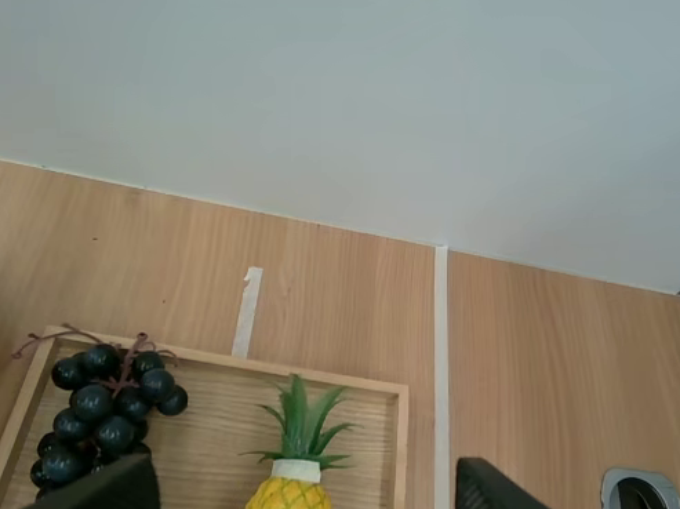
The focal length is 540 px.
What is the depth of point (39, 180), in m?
0.44
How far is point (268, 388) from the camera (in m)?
0.40
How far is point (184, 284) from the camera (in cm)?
42.8
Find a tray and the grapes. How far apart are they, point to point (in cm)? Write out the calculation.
Tray: pixel (392, 411), depth ≈ 41.0 cm
Grapes: pixel (104, 411), depth ≈ 30.7 cm
Difference across the image ≈ 17.2 cm
Depth difference = 41.0 − 30.7 = 10.3 cm
Straight-line distance = √(difference across the image² + depth difference²) = √(17.2² + 10.3²) = 20.0 cm
